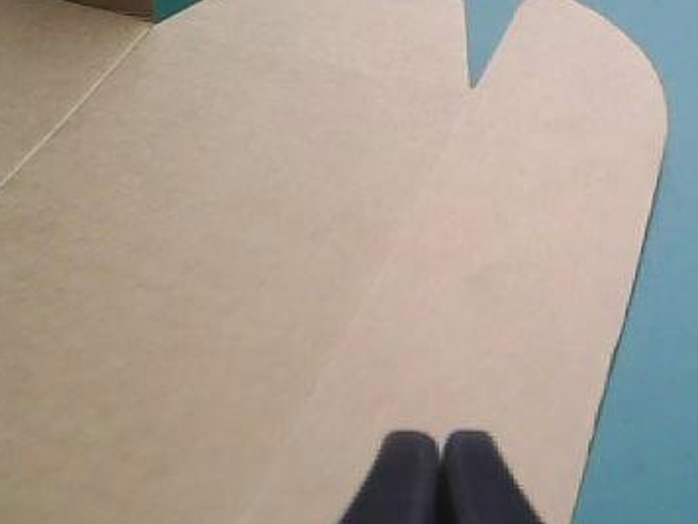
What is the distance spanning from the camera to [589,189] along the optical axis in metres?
0.443

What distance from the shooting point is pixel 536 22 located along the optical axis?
1.863ft

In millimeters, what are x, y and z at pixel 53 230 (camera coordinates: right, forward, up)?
(-126, 430, 14)

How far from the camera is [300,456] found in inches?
13.14

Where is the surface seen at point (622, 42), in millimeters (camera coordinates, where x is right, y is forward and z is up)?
(158, 549, 127)

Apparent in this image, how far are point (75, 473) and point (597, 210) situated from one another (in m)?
0.244

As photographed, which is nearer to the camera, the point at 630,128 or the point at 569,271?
the point at 569,271

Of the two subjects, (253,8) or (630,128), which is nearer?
(630,128)

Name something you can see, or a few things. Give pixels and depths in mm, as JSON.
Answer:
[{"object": "lid", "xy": [197, 254], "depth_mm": 415}]

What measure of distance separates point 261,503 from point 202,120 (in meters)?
0.233

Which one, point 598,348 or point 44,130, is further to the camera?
point 44,130

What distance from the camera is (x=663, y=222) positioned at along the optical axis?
1.402 ft

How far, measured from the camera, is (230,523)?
317mm

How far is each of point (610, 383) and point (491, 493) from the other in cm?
27.0

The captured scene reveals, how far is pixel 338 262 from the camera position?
410mm

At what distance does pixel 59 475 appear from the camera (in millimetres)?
333

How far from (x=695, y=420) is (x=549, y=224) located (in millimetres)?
116

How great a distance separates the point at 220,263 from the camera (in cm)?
41.0
